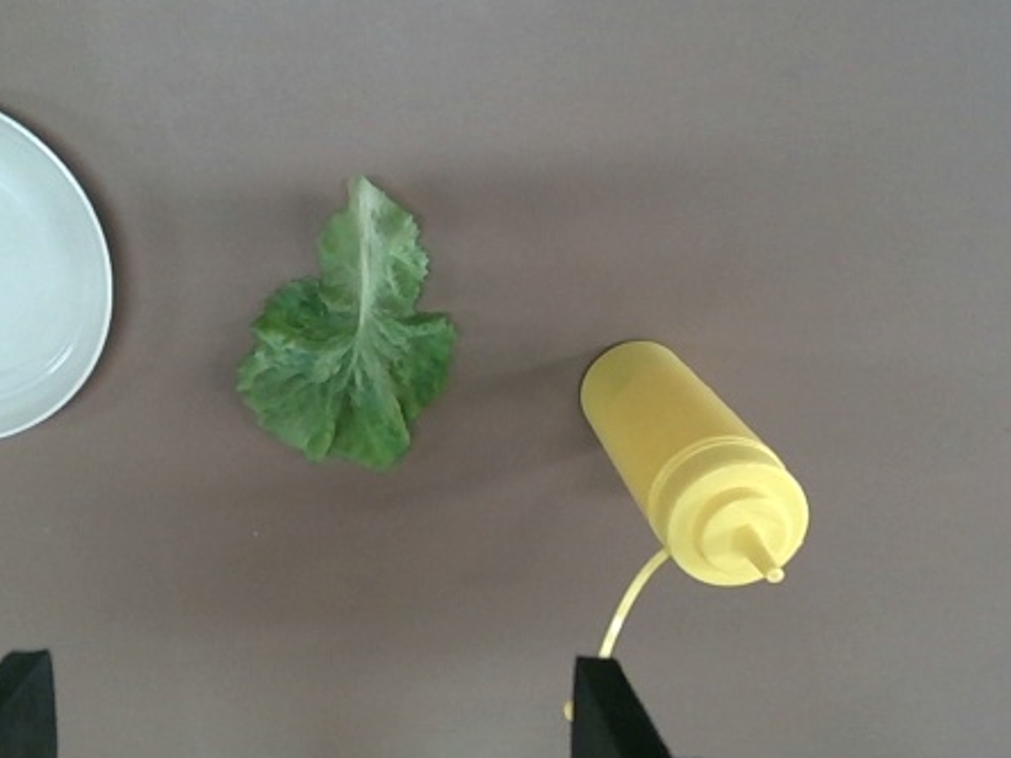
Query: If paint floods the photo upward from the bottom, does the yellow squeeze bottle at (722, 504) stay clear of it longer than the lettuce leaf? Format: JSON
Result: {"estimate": "no"}
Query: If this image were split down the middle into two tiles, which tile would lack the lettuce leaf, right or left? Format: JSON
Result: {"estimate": "right"}
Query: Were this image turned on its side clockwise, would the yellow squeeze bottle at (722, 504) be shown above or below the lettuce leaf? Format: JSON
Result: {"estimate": "below"}
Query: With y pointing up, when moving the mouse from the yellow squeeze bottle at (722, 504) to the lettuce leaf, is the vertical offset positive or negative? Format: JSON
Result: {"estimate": "positive"}
